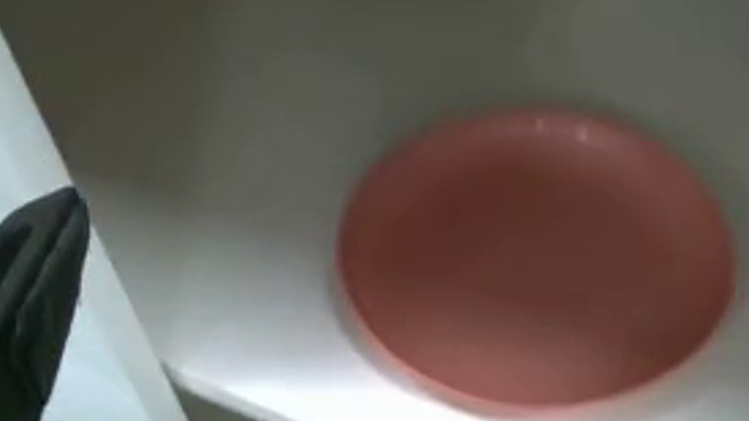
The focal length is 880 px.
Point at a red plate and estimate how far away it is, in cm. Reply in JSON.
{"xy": [530, 248], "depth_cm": 36.6}
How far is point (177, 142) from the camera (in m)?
0.440
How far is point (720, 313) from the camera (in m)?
0.337
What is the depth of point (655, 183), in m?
0.376
